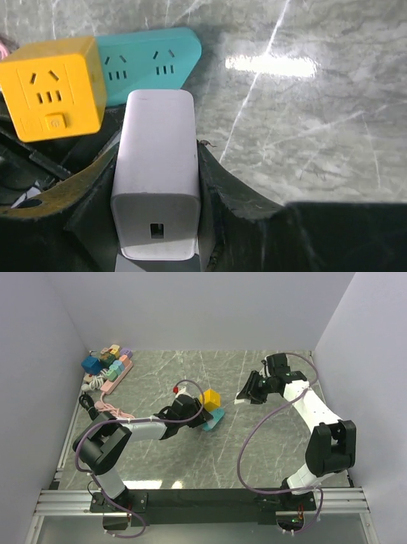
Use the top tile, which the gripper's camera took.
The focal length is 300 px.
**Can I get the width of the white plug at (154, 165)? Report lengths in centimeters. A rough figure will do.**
3cm

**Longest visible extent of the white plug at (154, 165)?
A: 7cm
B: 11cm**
A: 7cm

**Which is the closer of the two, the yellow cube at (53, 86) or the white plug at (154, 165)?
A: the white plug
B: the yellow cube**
A: the white plug

